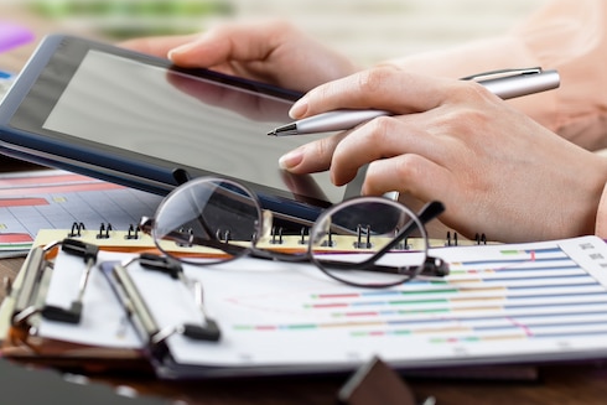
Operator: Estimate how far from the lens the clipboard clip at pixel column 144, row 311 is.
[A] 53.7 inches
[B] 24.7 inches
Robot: B
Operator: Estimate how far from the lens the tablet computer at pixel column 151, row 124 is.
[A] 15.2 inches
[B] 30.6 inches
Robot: B
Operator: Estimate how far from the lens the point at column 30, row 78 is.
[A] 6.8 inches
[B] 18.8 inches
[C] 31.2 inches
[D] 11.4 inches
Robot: C
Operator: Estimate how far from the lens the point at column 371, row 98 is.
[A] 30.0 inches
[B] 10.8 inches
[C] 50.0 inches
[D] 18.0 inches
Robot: A
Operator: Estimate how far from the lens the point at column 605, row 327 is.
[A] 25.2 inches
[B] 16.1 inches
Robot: A
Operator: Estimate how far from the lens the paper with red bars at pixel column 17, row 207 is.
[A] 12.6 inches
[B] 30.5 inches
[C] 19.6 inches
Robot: B
